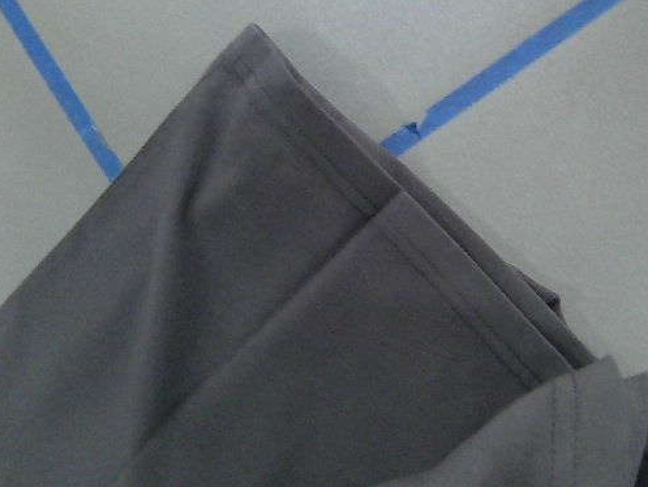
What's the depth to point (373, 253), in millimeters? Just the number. 267
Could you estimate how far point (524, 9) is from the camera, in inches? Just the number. 10.2
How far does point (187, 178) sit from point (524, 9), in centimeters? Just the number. 17.1
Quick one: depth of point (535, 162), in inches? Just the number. 10.1
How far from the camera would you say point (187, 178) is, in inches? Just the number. 11.3
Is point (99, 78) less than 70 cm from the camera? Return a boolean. True
